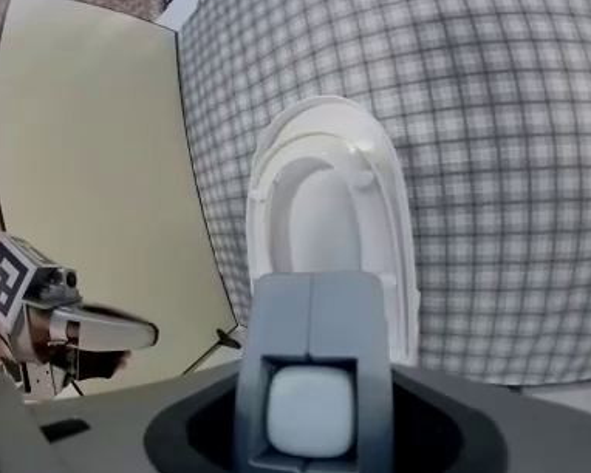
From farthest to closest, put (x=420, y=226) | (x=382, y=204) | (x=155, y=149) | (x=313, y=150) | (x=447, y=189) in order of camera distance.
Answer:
(x=155, y=149) > (x=420, y=226) > (x=447, y=189) > (x=313, y=150) > (x=382, y=204)

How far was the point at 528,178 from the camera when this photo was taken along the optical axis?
1.310 ft

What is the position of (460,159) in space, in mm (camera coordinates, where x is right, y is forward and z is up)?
(404, 483, 196)

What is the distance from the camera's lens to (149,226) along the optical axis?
1001 millimetres

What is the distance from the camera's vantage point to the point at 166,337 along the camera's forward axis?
1003 mm

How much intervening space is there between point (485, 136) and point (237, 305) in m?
1.341

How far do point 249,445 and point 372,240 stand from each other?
0.373m

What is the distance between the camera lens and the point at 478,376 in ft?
1.900

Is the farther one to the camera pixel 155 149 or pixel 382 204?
pixel 155 149

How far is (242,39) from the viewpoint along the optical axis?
75.5cm

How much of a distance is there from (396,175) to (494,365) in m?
0.729

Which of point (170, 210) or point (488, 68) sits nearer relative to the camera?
point (488, 68)

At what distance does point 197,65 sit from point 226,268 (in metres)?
1.049

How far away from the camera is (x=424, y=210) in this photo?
0.566m

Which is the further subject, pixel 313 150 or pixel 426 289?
pixel 426 289

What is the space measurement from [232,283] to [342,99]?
3.558 ft

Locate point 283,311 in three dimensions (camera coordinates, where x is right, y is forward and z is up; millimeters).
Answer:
(-4, 78, -26)

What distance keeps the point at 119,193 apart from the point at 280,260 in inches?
32.36

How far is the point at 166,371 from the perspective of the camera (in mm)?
963

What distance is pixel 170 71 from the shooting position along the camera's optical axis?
104.4 centimetres

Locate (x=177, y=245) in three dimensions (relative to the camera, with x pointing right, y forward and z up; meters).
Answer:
(-0.591, 1.117, -0.039)

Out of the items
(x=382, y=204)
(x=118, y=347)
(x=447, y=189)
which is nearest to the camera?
(x=118, y=347)

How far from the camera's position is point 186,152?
3.831 ft
